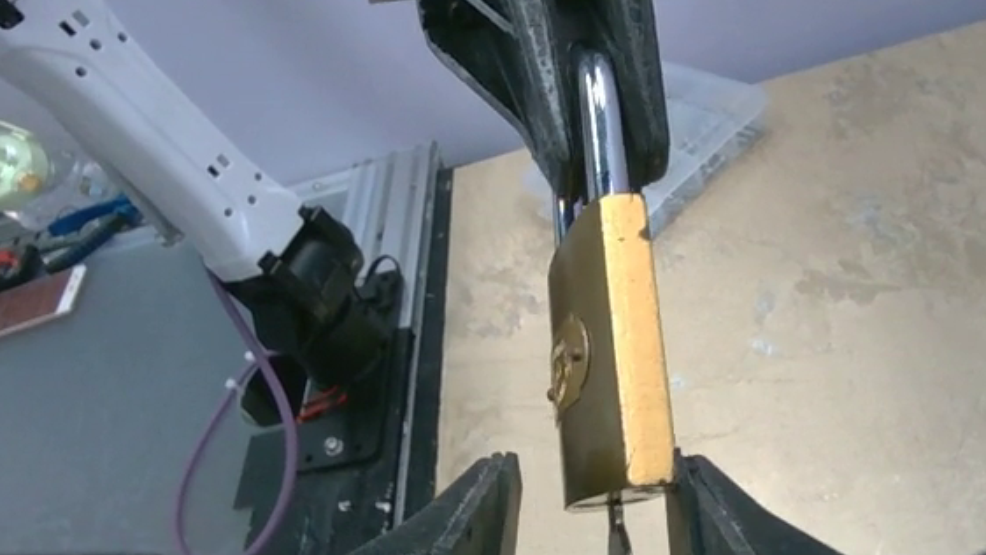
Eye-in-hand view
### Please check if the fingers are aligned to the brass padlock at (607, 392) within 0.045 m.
Yes.

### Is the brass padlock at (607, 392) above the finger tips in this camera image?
Yes.

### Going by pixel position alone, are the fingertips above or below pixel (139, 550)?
Above.

